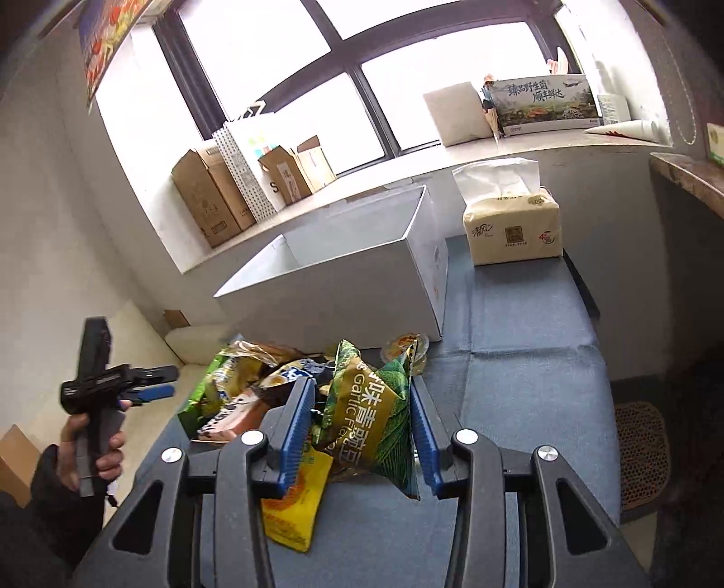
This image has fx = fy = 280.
Of the open white box at (343, 272) and the green-and-gold garlic pea packet at (371, 420), the one with the larger depth is the open white box.
Comparing how far the tissue pack at (514, 225) and the yellow packet at (294, 497) are from the camera, the farther is the tissue pack.
In this image, the depth of the point at (408, 285) is roughly 0.254 metres.
The camera is separated from the point at (178, 399) by 0.949 metres.
Between the point at (461, 165) and the point at (214, 158), the one closer to the camera is the point at (461, 165).
